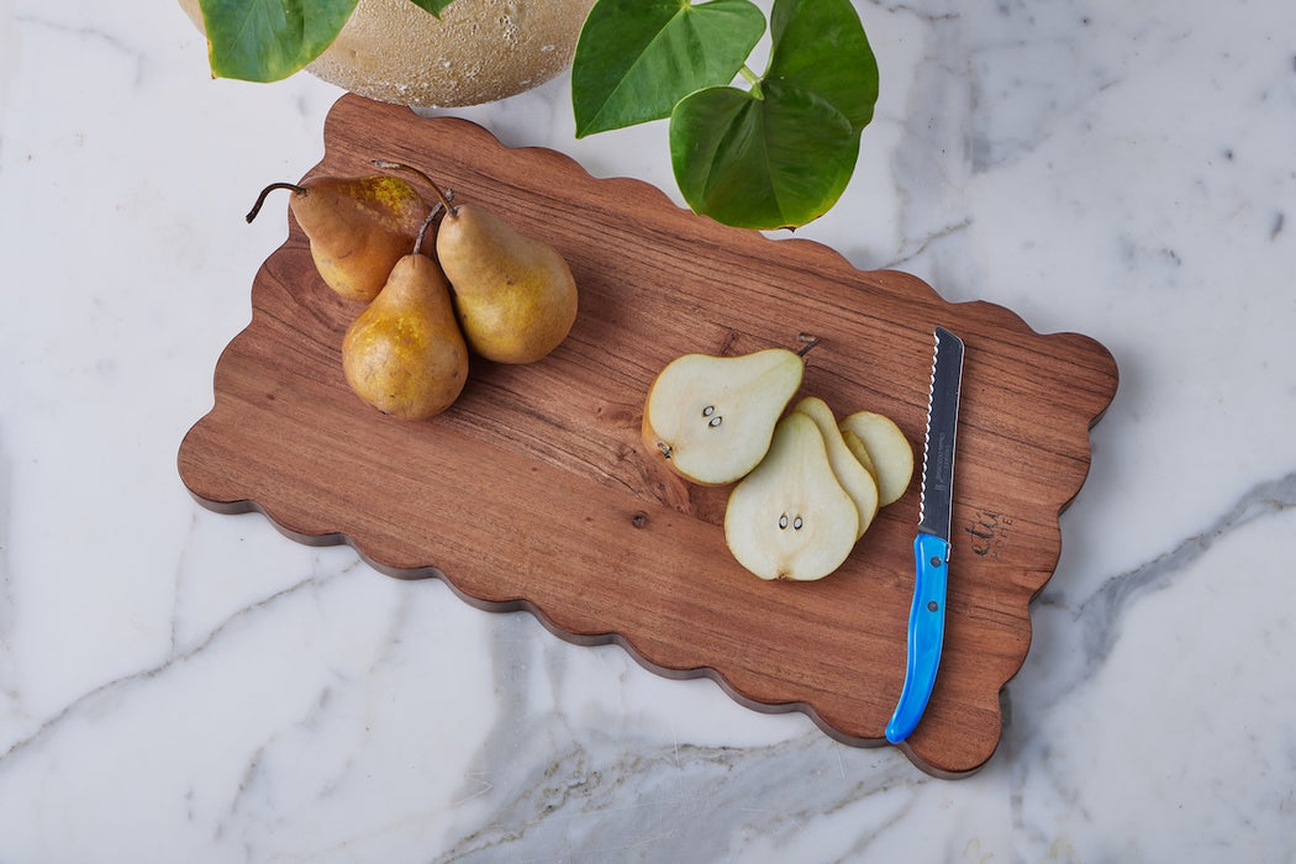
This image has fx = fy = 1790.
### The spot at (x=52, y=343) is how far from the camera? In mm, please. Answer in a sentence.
From where the picture was taken, the spot at (x=52, y=343) is about 1028mm away.

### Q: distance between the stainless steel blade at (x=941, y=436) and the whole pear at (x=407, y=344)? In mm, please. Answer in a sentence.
The Euclidean distance from the stainless steel blade at (x=941, y=436) to the whole pear at (x=407, y=344) measures 292mm.

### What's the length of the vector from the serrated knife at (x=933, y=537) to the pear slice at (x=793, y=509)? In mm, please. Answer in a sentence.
In the real scene, the serrated knife at (x=933, y=537) and the pear slice at (x=793, y=509) are separated by 79mm, point to point.

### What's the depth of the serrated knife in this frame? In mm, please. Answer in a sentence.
Looking through the camera, the serrated knife is about 953mm away.

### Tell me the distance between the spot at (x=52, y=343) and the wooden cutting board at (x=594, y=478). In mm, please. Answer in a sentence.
A straight line from the spot at (x=52, y=343) to the wooden cutting board at (x=594, y=478) would be 327mm long.

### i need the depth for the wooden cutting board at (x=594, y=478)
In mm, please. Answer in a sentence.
In this image, the depth of the wooden cutting board at (x=594, y=478) is roughly 966mm.

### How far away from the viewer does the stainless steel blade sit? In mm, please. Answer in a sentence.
The camera sees the stainless steel blade at a depth of 971mm.

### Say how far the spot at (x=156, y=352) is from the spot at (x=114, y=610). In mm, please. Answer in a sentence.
Going straight from the spot at (x=156, y=352) to the spot at (x=114, y=610) covers 149mm.

